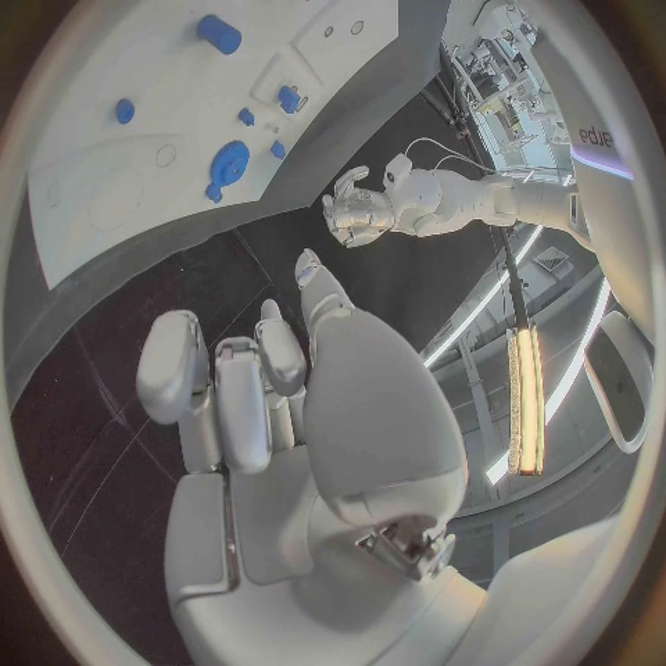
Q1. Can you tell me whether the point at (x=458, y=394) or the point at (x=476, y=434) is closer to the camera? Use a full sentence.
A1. Of the point at (x=458, y=394) and the point at (x=476, y=434), the camera is closer to the point at (x=476, y=434).

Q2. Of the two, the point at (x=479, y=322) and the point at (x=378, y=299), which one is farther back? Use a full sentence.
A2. Of the point at (x=479, y=322) and the point at (x=378, y=299), the more distant from the viewpoint is the point at (x=479, y=322).

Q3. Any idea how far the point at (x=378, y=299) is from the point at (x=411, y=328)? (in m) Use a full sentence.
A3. The real-world distance between the point at (x=378, y=299) and the point at (x=411, y=328) is approximately 0.32m.

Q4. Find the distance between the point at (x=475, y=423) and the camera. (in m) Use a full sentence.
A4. The point at (x=475, y=423) appears at a camera distance of 2.10m.

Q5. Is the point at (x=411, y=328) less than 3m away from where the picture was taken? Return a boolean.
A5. True

